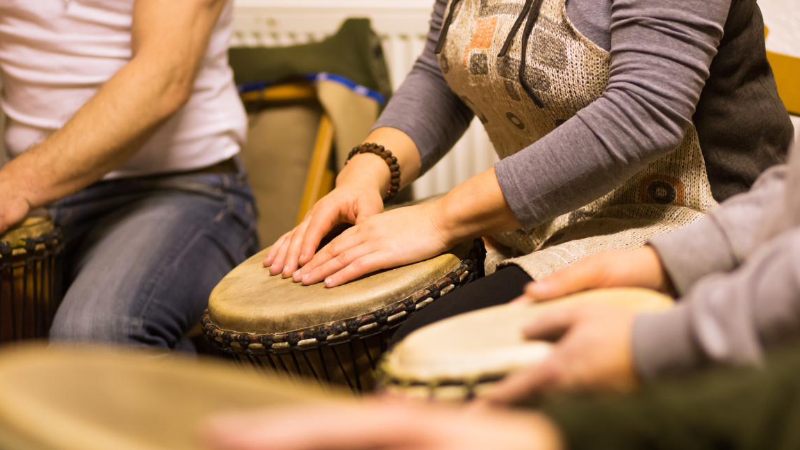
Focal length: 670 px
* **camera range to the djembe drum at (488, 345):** 0.626 meters
